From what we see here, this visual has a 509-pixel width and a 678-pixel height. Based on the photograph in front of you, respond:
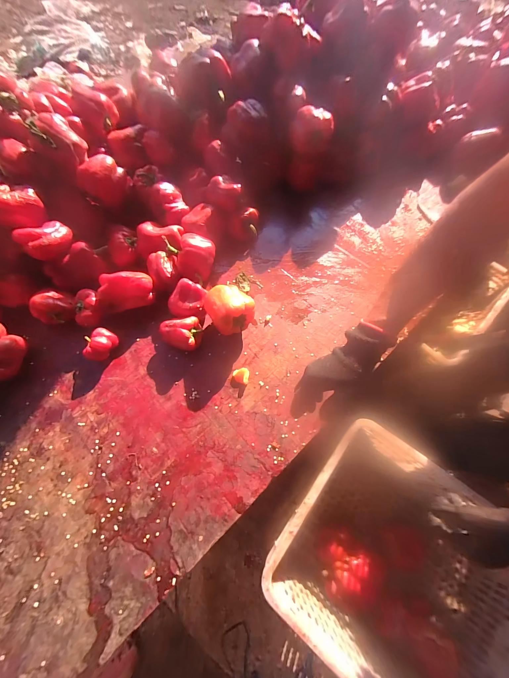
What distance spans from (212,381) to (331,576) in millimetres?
571

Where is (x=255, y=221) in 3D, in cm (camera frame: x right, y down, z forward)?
(0.3, -27.4, 59.4)

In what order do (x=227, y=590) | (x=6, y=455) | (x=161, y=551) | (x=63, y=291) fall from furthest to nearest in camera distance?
(x=227, y=590), (x=63, y=291), (x=6, y=455), (x=161, y=551)

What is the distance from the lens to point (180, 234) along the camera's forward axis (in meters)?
0.54

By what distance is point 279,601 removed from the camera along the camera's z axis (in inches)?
16.49

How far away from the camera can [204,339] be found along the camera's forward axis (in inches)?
20.06

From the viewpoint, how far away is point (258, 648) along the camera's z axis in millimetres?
587

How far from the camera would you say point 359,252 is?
2.015 feet

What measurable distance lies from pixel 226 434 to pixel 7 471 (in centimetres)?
36.1

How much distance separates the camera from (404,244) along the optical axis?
62.3 cm

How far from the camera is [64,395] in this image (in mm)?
469

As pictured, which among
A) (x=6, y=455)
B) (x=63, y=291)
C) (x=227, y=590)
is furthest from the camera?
(x=227, y=590)

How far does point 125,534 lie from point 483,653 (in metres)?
0.78

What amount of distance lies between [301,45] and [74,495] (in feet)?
3.28

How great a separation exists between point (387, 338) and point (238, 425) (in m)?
0.29

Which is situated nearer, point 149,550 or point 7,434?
point 149,550

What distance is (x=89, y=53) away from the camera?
1.61 meters

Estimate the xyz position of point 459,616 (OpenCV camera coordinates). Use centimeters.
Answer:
(47.8, 64.9, 59.8)

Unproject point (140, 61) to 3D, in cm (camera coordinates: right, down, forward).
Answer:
(-71.6, -174.4, 160.7)

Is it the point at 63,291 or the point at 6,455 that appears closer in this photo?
the point at 6,455

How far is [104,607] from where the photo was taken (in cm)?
35.9

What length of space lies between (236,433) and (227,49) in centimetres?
86.2

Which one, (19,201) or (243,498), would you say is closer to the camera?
(243,498)
